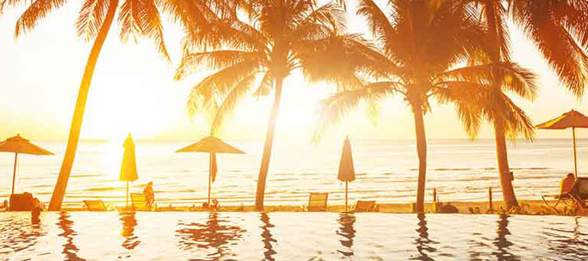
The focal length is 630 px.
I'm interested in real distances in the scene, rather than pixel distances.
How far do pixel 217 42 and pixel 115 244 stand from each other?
11.3 metres

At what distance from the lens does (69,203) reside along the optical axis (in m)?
34.1

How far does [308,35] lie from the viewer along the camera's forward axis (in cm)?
2321

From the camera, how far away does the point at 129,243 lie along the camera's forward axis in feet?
39.4

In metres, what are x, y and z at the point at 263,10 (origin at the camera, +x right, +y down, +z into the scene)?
(-1.12, -4.41, 23.09)

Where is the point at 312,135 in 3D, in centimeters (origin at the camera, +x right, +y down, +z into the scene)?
(61, 17, 2176)

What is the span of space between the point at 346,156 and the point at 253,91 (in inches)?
173

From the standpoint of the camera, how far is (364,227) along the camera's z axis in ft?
46.9

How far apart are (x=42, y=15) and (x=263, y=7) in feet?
25.2

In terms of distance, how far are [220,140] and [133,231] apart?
10392 mm

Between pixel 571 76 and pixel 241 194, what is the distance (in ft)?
81.6

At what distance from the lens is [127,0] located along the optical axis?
2094 centimetres

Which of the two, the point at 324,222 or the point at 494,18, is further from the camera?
the point at 494,18

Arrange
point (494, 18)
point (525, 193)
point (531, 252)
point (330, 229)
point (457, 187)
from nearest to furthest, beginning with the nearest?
point (531, 252) → point (330, 229) → point (494, 18) → point (525, 193) → point (457, 187)

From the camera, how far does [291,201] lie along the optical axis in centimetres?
3578

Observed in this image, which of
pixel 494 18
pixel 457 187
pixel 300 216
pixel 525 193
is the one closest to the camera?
pixel 300 216

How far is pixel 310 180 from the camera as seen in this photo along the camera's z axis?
54.3 metres

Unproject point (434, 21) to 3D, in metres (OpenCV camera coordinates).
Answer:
(4.55, -3.56, 20.56)

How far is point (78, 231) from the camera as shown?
45.3 ft

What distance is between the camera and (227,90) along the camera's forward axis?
75.9 feet

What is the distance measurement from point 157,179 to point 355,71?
40.5 metres

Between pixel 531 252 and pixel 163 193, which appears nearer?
pixel 531 252

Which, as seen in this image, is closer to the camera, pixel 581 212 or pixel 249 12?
pixel 581 212
